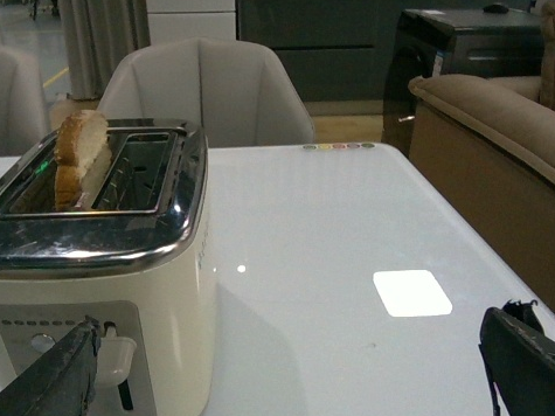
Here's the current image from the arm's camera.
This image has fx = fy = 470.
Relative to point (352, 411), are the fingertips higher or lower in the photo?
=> Higher
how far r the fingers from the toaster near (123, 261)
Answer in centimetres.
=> About 16.6 centimetres
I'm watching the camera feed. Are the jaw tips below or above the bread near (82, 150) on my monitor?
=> Below
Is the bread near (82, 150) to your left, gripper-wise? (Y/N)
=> Y
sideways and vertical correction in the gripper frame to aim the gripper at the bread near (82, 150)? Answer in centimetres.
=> Left by 11.8 centimetres; down by 5.5 centimetres
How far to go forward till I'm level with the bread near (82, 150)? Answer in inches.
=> About 9.5 inches
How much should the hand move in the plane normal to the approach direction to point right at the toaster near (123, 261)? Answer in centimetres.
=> Left by 6.8 centimetres; down by 7.6 centimetres
